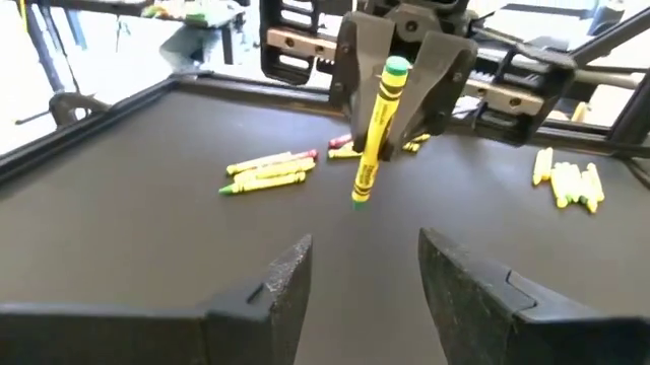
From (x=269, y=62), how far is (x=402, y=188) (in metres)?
0.212

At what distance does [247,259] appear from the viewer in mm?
266

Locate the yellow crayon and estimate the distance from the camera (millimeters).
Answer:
[373, 129], 135 millimeters

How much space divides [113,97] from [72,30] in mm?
3623

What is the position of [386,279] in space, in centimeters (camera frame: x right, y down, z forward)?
(4.6, 7.4, 26.1)

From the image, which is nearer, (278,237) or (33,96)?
(278,237)

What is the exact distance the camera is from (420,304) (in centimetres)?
24.3

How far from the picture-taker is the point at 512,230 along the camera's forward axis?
1.055ft

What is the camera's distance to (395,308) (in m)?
0.239

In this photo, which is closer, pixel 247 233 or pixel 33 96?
pixel 247 233

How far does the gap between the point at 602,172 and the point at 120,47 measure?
385.6 centimetres

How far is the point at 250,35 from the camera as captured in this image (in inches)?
83.73

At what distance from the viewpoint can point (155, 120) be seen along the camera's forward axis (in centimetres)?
45.6

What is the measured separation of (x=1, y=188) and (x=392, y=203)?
1.251 feet

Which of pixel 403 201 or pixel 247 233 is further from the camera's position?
pixel 403 201

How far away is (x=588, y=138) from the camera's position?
480 millimetres

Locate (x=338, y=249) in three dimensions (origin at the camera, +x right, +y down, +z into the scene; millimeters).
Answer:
(9, 55, 283)

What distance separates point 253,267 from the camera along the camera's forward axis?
10.23 inches
